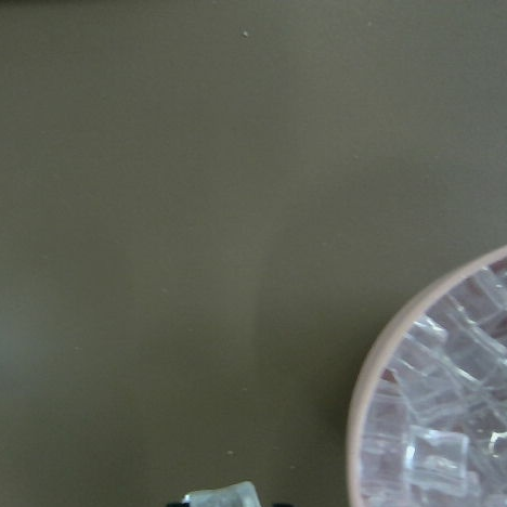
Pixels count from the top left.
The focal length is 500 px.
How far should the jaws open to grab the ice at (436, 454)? 2.7 centimetres
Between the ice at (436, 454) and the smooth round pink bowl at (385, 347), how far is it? 6.5 centimetres
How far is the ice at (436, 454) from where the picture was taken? 22.6 centimetres
